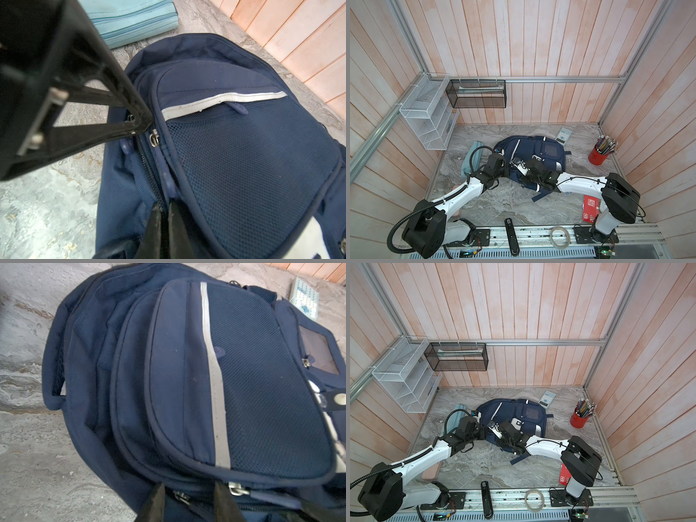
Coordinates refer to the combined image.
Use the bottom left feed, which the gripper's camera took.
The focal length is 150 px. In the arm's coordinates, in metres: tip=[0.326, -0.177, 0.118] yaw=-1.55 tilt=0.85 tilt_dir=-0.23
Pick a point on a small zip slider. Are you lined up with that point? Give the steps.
Small zip slider: at (181, 496)
Spot straight below the gripper: (187, 489)
Offset right in the image ≈ -0.001 m
Offset up in the image ≈ -0.005 m
Image right, in the arm's axes = (cos(yaw), sin(yaw)) = (cos(-1.55), sin(-1.55)) = (0.021, -1.000)
Image up, in the arm's axes = (-sin(yaw), cos(yaw)) = (1.000, 0.021)
Move = offset right * image right + offset up * image up = -0.001 * (0.021, -1.000) + (-0.005) * (1.000, 0.021) = (-0.005, 0.001) m
Target = tip + move = (0.326, -0.177) + (-0.005, 0.001) = (0.321, -0.176) m
Length of the move = sqrt((-0.005)^2 + 0.001^2) = 0.005 m
Lined up (within 0.02 m)? 0.005 < 0.02, so yes
